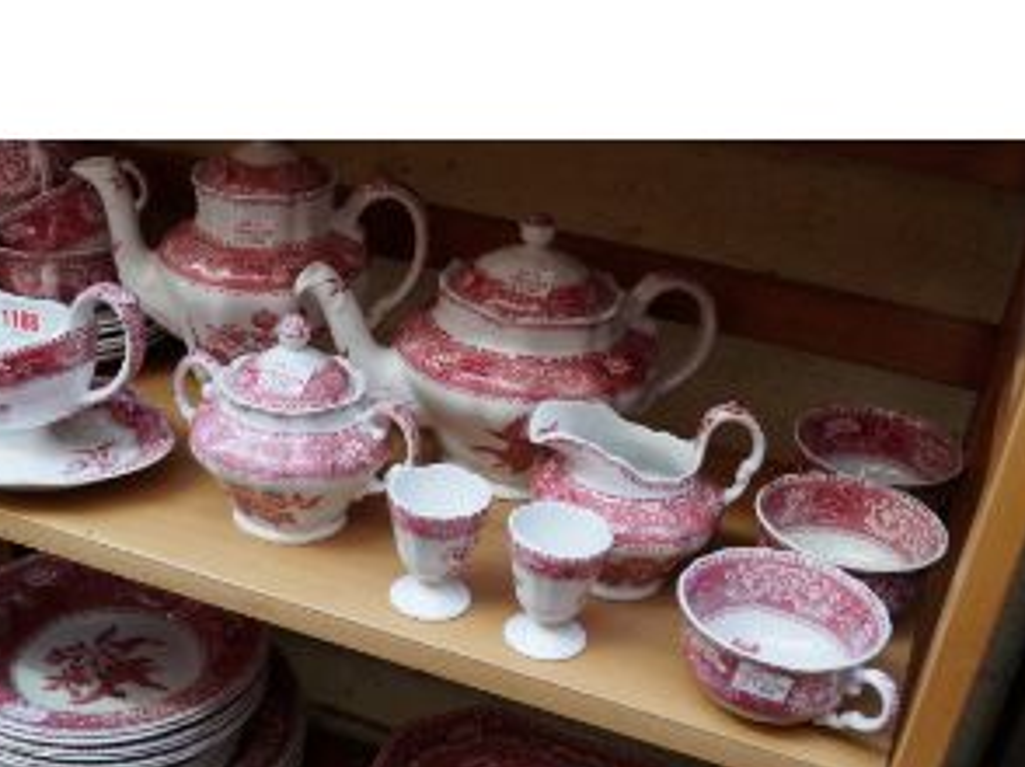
- State how much farther from the camera the surface at column 325, row 699 is than the surface at column 768, row 709.
A: 593 mm B: 326 mm C: 1080 mm
- A
- Based on this photo, what's the distance between the teapot at column 517, row 346 and the surface at column 549, row 618?
A: 162 mm B: 256 mm
- A
- From the camera, how far is the surface at column 549, row 618?
A: 1145 mm B: 2163 mm
- A
- What distance separates the surface at column 901, row 284 from the camera?
A: 2352 mm B: 1290 mm
- B
